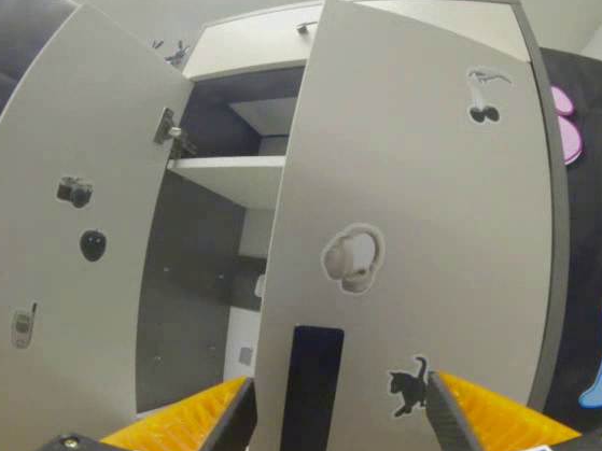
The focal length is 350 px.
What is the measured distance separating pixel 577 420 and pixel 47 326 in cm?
102.0

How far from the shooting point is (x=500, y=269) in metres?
0.255

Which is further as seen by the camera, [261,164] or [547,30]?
[547,30]

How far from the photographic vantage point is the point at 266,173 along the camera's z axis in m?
0.482

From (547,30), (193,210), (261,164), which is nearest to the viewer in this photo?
(261,164)

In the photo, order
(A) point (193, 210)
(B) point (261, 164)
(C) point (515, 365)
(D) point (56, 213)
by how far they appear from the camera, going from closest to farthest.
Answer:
(C) point (515, 365)
(D) point (56, 213)
(B) point (261, 164)
(A) point (193, 210)

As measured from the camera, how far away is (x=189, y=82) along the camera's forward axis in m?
0.500

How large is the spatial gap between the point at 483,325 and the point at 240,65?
493mm

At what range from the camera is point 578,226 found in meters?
0.542

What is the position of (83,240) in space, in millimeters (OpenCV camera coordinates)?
(-271, 19, 368)

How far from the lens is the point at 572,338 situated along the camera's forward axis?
0.519 metres

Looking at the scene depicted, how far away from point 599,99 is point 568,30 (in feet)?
4.019

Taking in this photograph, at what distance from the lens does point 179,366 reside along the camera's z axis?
21.63 inches

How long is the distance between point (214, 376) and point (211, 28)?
77.6 centimetres

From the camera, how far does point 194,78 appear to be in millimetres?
500

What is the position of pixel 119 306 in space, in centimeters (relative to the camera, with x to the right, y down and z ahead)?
(-25.7, 12.4, 42.4)

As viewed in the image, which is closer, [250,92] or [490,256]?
[490,256]

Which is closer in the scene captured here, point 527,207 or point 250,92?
point 527,207

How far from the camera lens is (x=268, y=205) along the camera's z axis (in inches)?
26.75

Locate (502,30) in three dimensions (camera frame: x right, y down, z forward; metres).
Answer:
(0.262, -0.307, 0.340)

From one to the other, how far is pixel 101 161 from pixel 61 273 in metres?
0.163

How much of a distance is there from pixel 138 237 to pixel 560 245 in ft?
1.707

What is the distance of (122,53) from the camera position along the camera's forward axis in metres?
0.365
